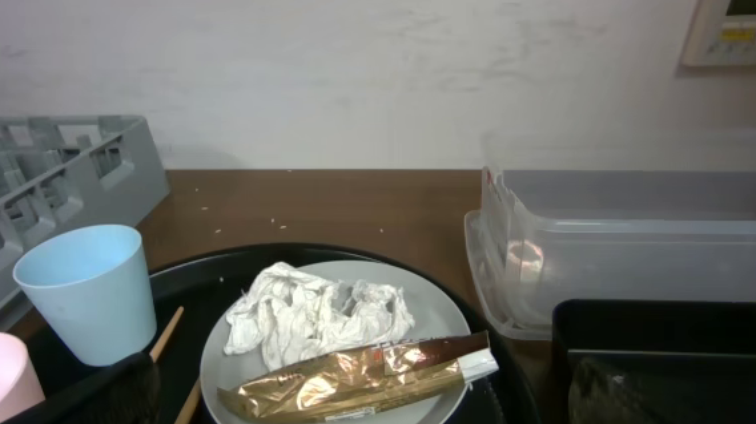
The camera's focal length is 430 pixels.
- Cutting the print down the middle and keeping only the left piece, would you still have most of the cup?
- Yes.
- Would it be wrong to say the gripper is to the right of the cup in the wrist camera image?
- No.
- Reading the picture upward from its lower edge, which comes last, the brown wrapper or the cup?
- The cup.
